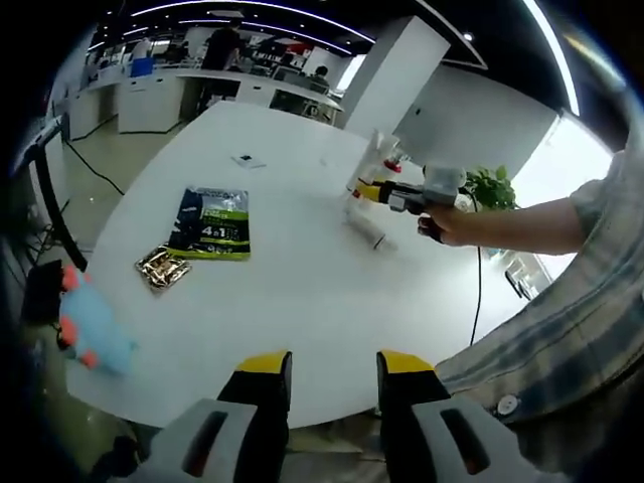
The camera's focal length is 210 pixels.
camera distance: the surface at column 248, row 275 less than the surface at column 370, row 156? Yep
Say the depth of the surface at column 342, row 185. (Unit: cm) 52.7 cm
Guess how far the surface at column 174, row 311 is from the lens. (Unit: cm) 17.9 cm
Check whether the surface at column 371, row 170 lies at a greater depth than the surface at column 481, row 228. Yep
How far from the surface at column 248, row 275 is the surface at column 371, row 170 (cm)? 30.7 cm
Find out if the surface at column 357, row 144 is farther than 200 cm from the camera Nope
